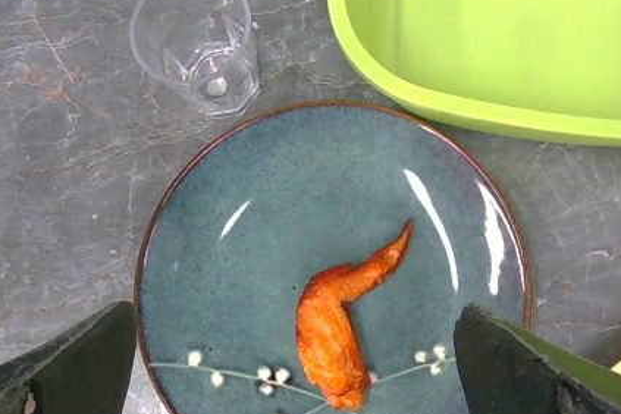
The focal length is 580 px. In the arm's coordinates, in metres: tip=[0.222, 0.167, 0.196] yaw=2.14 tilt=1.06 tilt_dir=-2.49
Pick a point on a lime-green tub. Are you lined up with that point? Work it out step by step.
Lime-green tub: at (576, 19)
Going straight down, the gripper lands at: (339, 334)
Error right in the image ≈ 0.142 m
Error up in the image ≈ 0.182 m
Image right, in the arm's axes = (cos(yaw), sin(yaw)) = (cos(2.14), sin(2.14)) = (-0.539, 0.842)
Image up, in the arm's axes = (-sin(yaw), cos(yaw)) = (-0.842, -0.539)
Move = error right × image right + error up × image up = 0.142 × (-0.539, 0.842) + 0.182 × (-0.842, -0.539) = (-0.230, 0.021) m
Target = tip + move = (0.222, 0.167) + (-0.230, 0.021) = (-0.008, 0.188) m
Length of the move = √((-0.230)² + 0.021²) = 0.231 m
Lined up (within 0.02 m)? 0.231 ≥ 0.02, so no
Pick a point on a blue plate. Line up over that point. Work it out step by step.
Blue plate: at (301, 190)
Going straight down, the gripper lands at: (339, 334)
Error right in the image ≈ -0.022 m
Error up in the image ≈ 0.085 m
Image right, in the arm's axes = (cos(yaw), sin(yaw)) = (cos(2.14), sin(2.14)) = (-0.539, 0.842)
Image up, in the arm's axes = (-sin(yaw), cos(yaw)) = (-0.842, -0.539)
Move = error right × image right + error up × image up = -0.022 × (-0.539, 0.842) + 0.085 × (-0.842, -0.539) = (-0.060, -0.064) m
Target = tip + move = (0.222, 0.167) + (-0.060, -0.064) = (0.162, 0.103) m
Length of the move = √((-0.060)² + (-0.064)²) = 0.088 m
Already lined up (within 0.02 m)? 0.088 ≥ 0.02, so no
